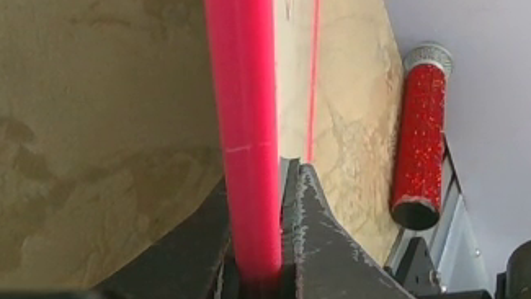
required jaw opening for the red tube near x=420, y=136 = 4.4 cm
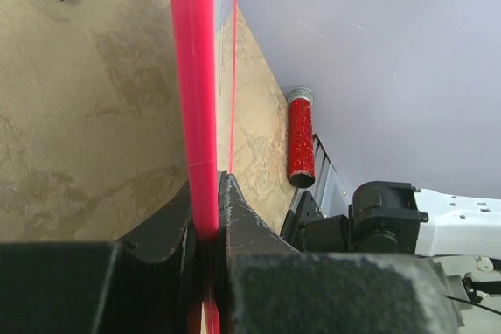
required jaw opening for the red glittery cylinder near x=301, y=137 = 4.1 cm
